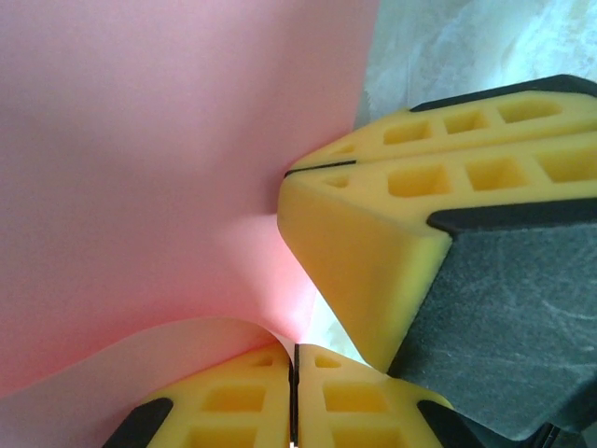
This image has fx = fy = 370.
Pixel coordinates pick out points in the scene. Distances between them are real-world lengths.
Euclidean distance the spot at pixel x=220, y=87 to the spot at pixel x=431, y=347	2 inches
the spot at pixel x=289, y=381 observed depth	3 inches
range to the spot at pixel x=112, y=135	2 inches
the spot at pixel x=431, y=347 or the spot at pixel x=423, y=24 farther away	the spot at pixel x=423, y=24
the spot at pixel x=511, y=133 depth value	3 inches
